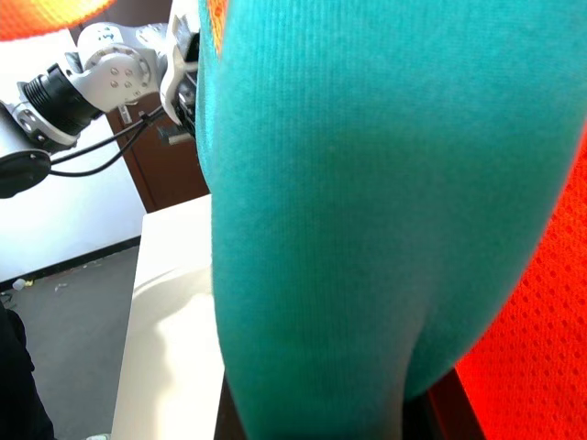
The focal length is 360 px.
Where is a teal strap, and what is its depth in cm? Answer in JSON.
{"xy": [312, 229], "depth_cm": 5.2}
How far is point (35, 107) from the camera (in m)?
0.301
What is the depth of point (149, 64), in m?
0.306
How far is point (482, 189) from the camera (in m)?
0.053
